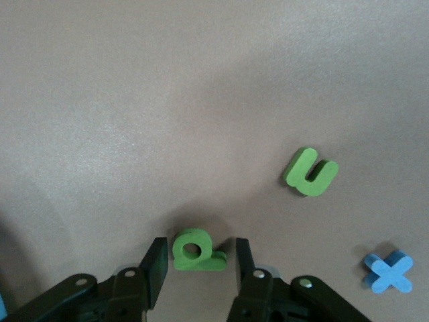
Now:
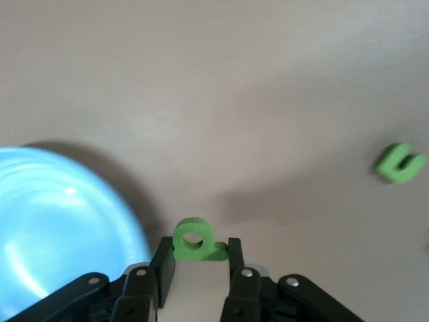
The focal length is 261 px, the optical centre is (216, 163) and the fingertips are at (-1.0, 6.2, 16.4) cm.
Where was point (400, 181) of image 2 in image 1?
[312, 195]
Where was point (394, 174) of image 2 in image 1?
[304, 185]
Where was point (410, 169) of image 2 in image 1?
[321, 179]
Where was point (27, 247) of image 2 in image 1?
out of view
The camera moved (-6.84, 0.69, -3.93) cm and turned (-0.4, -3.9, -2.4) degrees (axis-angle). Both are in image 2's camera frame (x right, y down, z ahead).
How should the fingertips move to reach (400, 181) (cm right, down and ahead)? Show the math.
Match in image 1: (312, 195)
Lens distortion: small
With the camera's turn undone = (312, 195) rotated by (0.4, 3.9, 2.4) degrees = (331, 198)
Parallax in x = 331 - 400 = -69 px
Pixels from centre = 331 - 216 = 115 px
Depth = (focal length * move right - pixels from centre * move ahead) / parallax = (261 * (-6.84) - 115 * (-3.93)) / (-69) = (-1785.24 - (-451.95)) / (-69) = -1333.29 / (-69) = 19.3 cm
Right of the camera ≈ 13.8 cm
Down from the camera ≈ 1.4 cm
From the fingertips = (right, down, depth) - fingertips = (13.8, 1.4, 19.3) - (-1.0, 6.2, 16.4) = (14.8, -4.8, 2.9) cm
Would the fingertips close on that exact spot? no
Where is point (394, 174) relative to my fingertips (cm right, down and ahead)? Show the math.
Match in image 1: (304, 185)
Lens distortion: small
With the camera's turn undone = (304, 185) rotated by (0.4, 3.9, 2.4) degrees = (323, 188)
Parallax in x = 323 - 394 = -71 px
Pixels from centre = 323 - 216 = 107 px
Depth = (focal length * move right - pixels from centre * move ahead) / parallax = (261 * (-6.84) - 107 * (-3.93)) / (-71) = (-1785.24 - (-420.51)) / (-71) = -1364.73 / (-71) = 19.2 cm
Right of the camera = (x - centre x) * depth / focal length = (394 - 216) * 19.2 / 261 = 13.1 cm
Down from the camera = (y - centre y) * depth / focal length = (174 - 163) * 19.2 / 261 = 0.8 cm
From the fingertips = (right, down, depth) - fingertips = (13.1, 0.8, 19.2) - (-1.0, 6.2, 16.4) = (14.1, -5.4, 2.8) cm
Would the fingertips close on that exact spot? no
